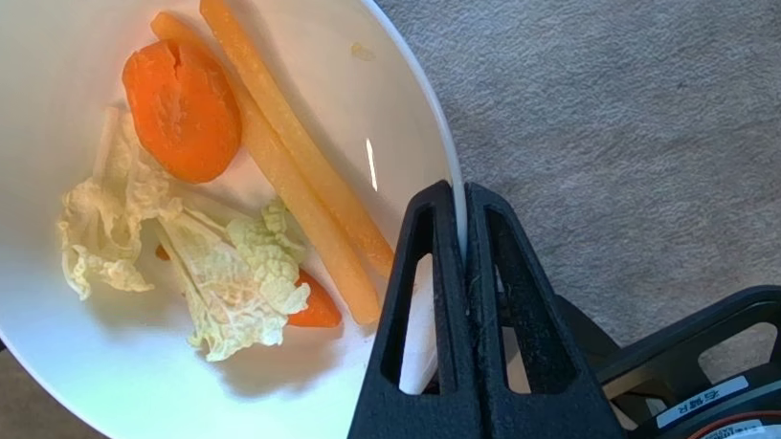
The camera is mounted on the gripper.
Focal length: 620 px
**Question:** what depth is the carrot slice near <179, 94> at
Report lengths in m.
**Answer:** 0.149 m from the camera.

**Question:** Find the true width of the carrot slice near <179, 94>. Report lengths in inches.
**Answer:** 1.0 in or so.

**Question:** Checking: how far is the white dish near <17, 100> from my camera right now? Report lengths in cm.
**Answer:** That's 14.4 cm.

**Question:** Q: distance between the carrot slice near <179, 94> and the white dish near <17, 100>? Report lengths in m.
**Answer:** Close to 0.037 m.

